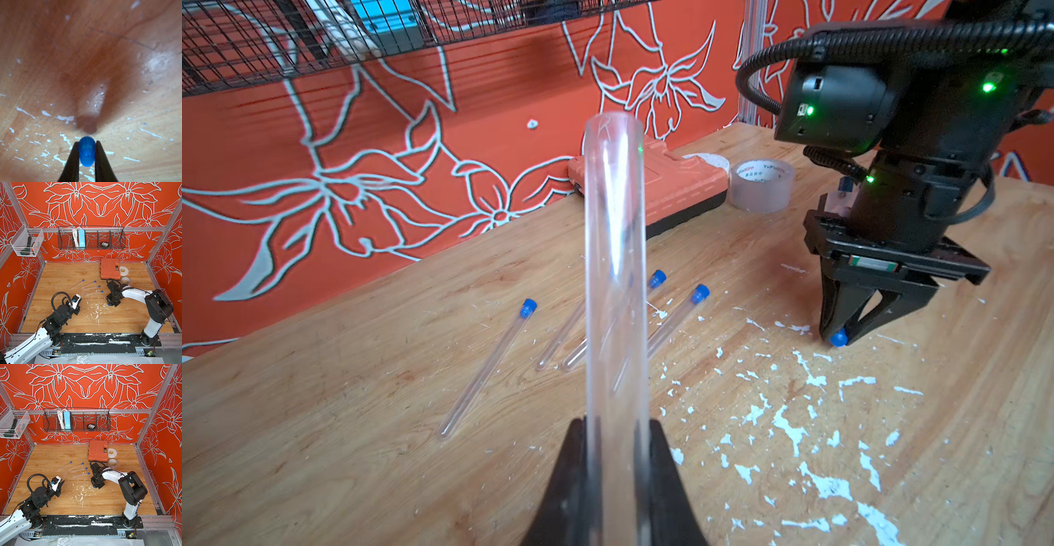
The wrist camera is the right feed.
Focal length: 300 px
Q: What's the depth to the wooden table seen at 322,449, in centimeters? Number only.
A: 29.3
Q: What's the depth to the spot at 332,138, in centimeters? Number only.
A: 42.4
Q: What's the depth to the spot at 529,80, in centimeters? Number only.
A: 53.3
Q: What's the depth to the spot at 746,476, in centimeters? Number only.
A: 22.5
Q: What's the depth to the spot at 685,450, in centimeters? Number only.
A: 24.4
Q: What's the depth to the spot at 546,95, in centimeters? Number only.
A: 55.9
